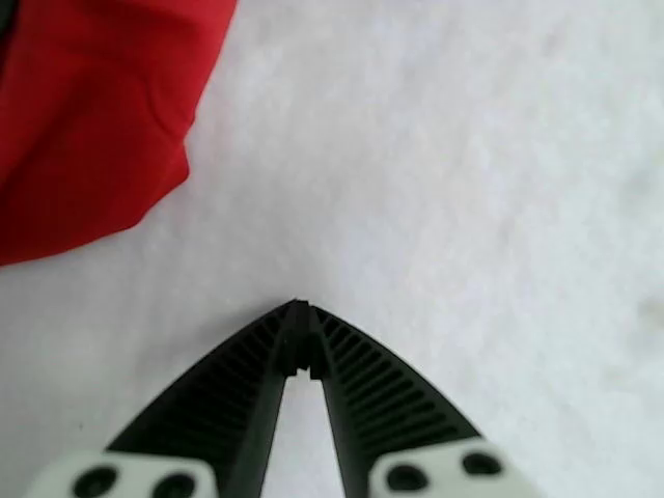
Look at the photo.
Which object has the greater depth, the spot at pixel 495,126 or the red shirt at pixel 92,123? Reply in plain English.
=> The spot at pixel 495,126 is the farther one.
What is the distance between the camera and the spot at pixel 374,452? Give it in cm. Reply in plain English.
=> 7.9 centimetres.
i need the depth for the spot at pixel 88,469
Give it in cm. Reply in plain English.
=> Approximately 7.0 centimetres.
